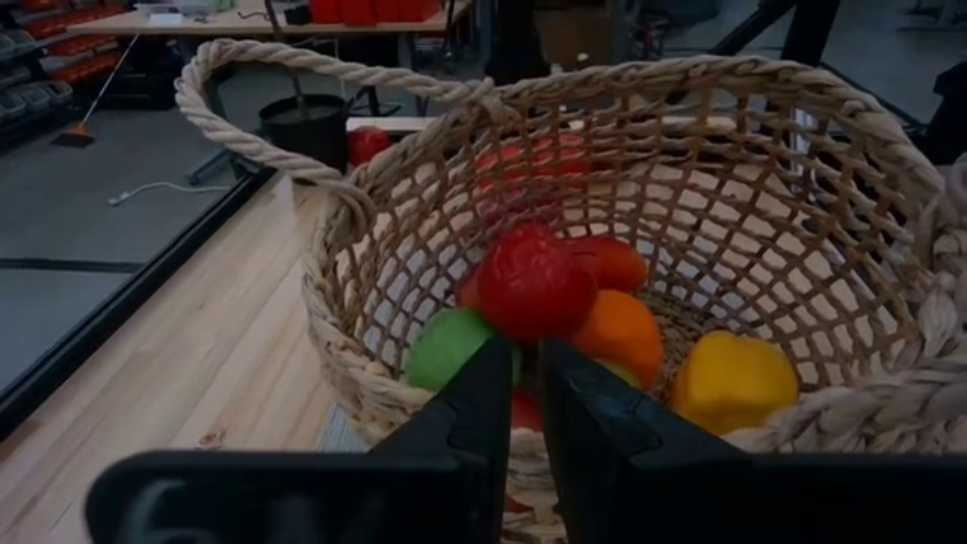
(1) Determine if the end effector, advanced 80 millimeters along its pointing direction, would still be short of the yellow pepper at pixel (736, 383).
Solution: Yep.
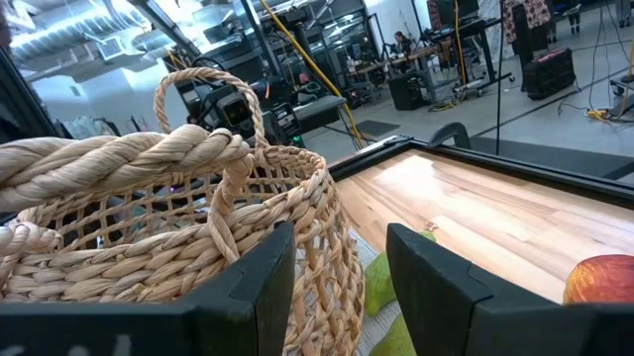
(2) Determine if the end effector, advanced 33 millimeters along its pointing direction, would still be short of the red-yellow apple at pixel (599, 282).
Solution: Yep.
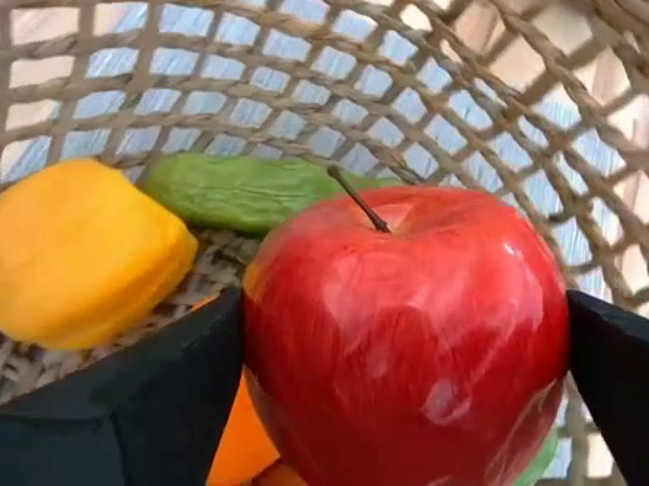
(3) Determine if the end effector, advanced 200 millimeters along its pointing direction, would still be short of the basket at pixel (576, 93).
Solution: Nope.
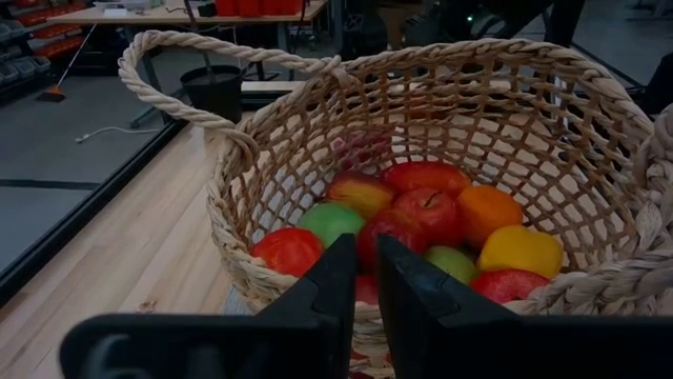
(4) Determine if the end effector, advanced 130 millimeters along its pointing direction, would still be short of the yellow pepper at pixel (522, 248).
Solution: Yep.
